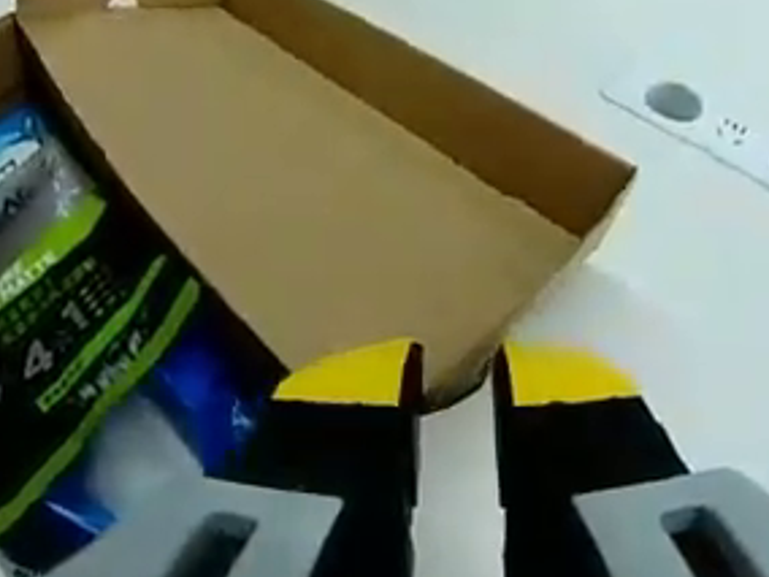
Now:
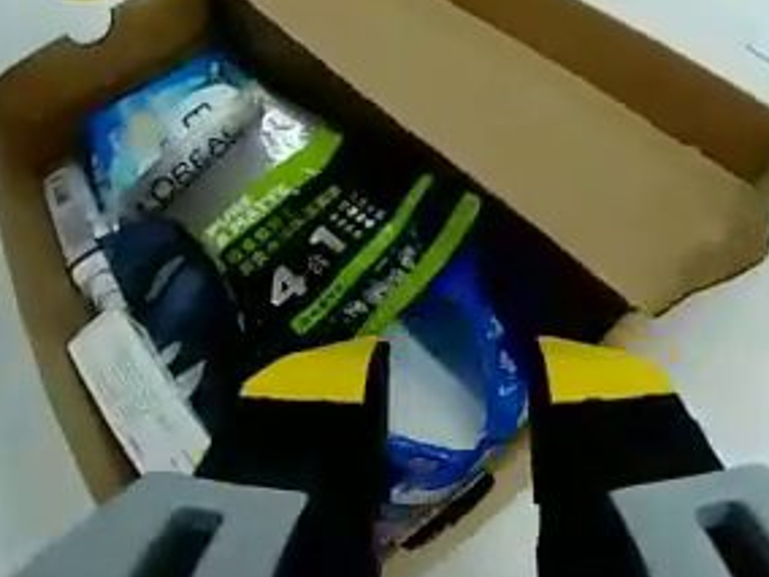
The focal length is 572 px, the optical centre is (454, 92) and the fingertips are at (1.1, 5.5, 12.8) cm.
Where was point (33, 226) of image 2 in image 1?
out of view
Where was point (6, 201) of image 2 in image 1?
out of view
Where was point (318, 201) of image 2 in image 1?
[74, 273]
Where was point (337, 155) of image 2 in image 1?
[97, 225]
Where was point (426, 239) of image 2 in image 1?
[152, 325]
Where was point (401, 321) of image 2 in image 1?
[134, 402]
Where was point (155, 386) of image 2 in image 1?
out of view
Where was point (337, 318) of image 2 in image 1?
[73, 399]
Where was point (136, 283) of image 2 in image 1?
out of view
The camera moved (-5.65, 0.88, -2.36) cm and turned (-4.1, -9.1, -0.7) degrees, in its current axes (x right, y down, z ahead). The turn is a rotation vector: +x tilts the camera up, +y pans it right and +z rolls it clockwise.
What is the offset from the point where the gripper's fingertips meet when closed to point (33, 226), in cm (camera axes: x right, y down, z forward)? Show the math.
In image 1: out of view, so can't triangulate
Estimated depth ≈ 20.8 cm
Right of the camera ≈ -19.6 cm
Down from the camera ≈ 6.2 cm
From the fingertips = (right, down, depth) − fingertips = (-19.6, 6.2, 20.8) − (1.1, 5.5, 12.8) = (-20.7, 0.7, 8.0) cm
Would closing now pinch that exact spot? no
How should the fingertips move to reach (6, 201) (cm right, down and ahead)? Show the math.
In image 1: out of view, so can't triangulate
Estimated depth ≈ 18.8 cm
Right of the camera ≈ -19.3 cm
Down from the camera ≈ 4.7 cm
From the fingertips = (right, down, depth) − fingertips = (-19.3, 4.7, 18.8) − (1.1, 5.5, 12.8) = (-20.4, -0.8, 6.0) cm
Would closing now pinch that exact spot? no
